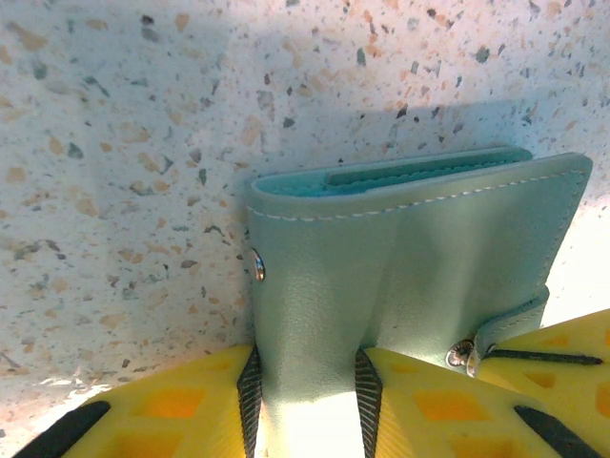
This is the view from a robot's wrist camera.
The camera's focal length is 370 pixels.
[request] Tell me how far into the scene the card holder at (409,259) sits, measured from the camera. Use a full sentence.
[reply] From where the picture was taken, the card holder at (409,259) is about 0.077 metres away.
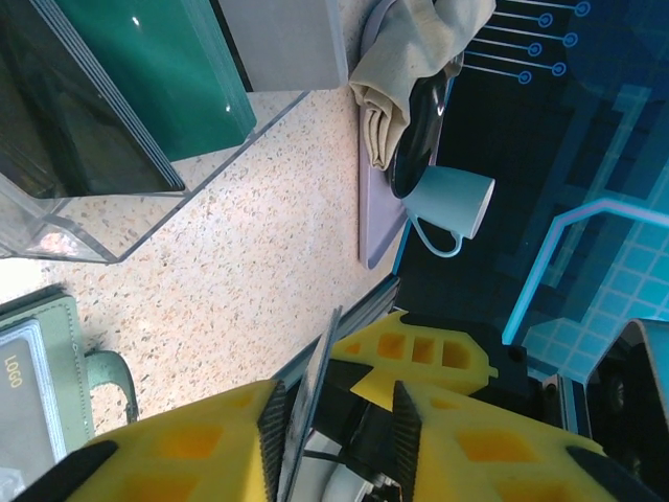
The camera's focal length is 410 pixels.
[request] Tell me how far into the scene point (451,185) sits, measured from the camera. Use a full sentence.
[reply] From where the picture was taken, point (451,185) is about 0.517 metres away.
